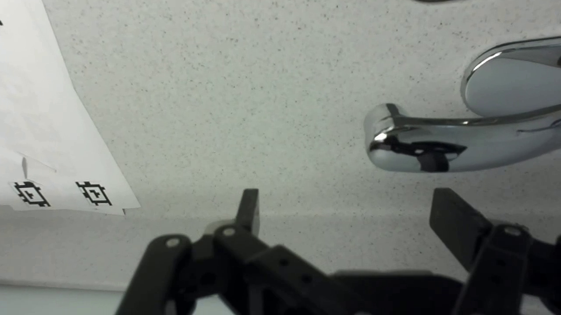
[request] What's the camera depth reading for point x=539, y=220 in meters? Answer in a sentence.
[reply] Point x=539, y=220 has a depth from the camera of 0.31 m.
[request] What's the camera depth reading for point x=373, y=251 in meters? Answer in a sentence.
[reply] Point x=373, y=251 has a depth from the camera of 0.31 m.
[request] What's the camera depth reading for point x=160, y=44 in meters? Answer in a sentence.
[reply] Point x=160, y=44 has a depth from the camera of 0.28 m.
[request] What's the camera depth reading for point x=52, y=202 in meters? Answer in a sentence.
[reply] Point x=52, y=202 has a depth from the camera of 0.44 m.
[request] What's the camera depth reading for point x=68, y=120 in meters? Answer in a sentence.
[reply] Point x=68, y=120 has a depth from the camera of 0.35 m.
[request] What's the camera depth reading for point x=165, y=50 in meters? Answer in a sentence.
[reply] Point x=165, y=50 has a depth from the camera of 0.28 m.
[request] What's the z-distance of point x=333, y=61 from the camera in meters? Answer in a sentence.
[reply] Point x=333, y=61 lies at roughly 0.26 m from the camera.
